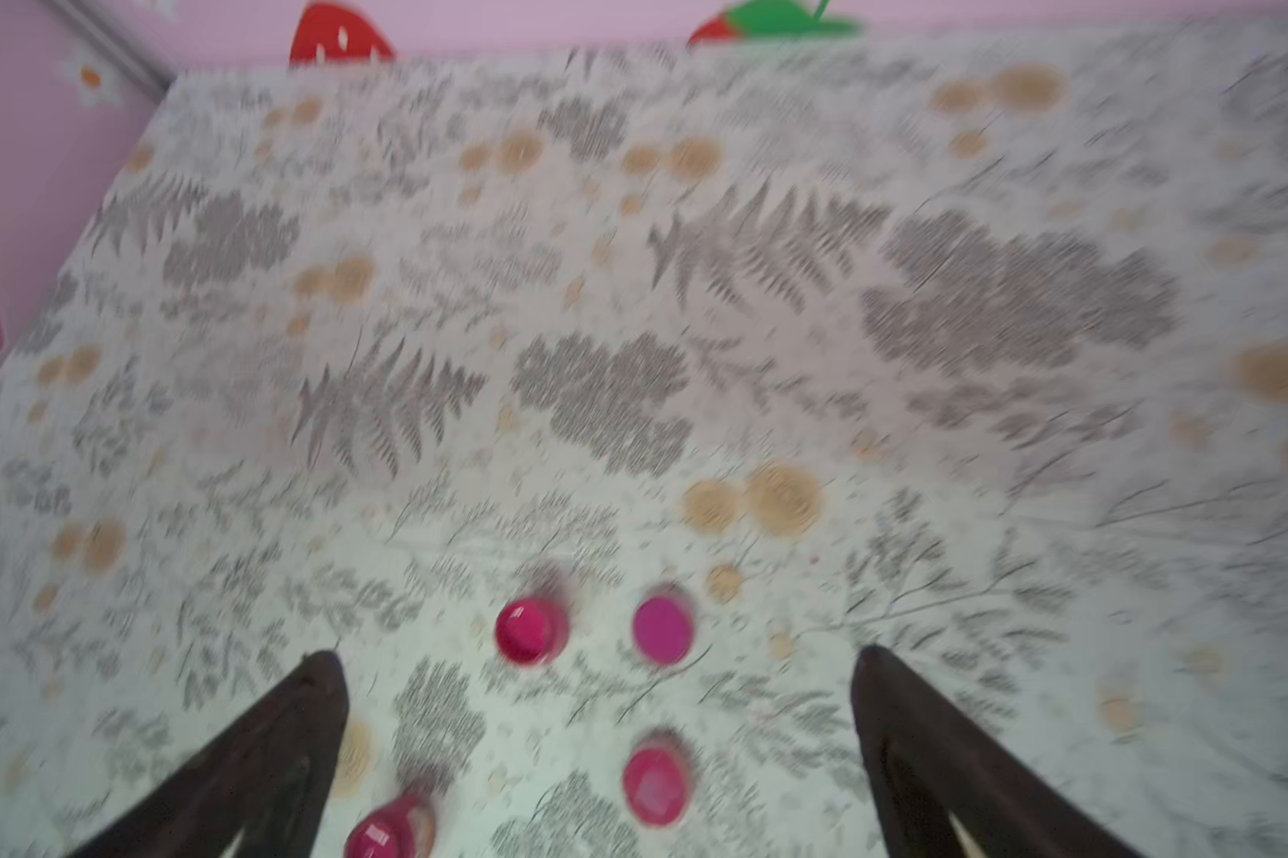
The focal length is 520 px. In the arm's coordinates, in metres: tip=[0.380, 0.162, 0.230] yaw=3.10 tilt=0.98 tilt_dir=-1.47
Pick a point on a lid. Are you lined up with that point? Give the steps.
Lid: pixel (662, 630)
Where the gripper would land if lowered vertically: (681, 689)
Error right in the image: about -0.007 m
Error up in the image: about 0.025 m
Image right, in the arm's axes = (cos(yaw), sin(yaw)) = (cos(3.10), sin(3.10)) = (-0.999, 0.042)
Image up, in the arm's axes = (-sin(yaw), cos(yaw)) = (-0.042, -0.999)
Move = error right * image right + error up * image up = -0.007 * (-0.999, 0.042) + 0.025 * (-0.042, -0.999) = (0.006, -0.025) m
New position = tip + move = (0.380, 0.162) + (0.006, -0.025) = (0.386, 0.137) m
Distance to move = sqrt(0.006^2 + (-0.025)^2) = 0.026 m
Lined up (within 0.02 m)? 0.026 >= 0.02, so no
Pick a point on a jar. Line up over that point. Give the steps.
Jar: pixel (528, 630)
Where the gripper would land if lowered vertically: (681, 689)
Error right in the image: about -0.081 m
Error up in the image: about 0.026 m
Image right, in the arm's axes = (cos(yaw), sin(yaw)) = (cos(3.10), sin(3.10)) = (-0.999, 0.042)
Image up, in the arm's axes = (-sin(yaw), cos(yaw)) = (-0.042, -0.999)
Move = error right * image right + error up * image up = -0.081 * (-0.999, 0.042) + 0.026 * (-0.042, -0.999) = (0.080, -0.029) m
New position = tip + move = (0.380, 0.162) + (0.080, -0.029) = (0.460, 0.133) m
Distance to move = sqrt(0.080^2 + (-0.029)^2) = 0.085 m
Lined up before moving (within 0.02 m)? 0.085 >= 0.02, so no
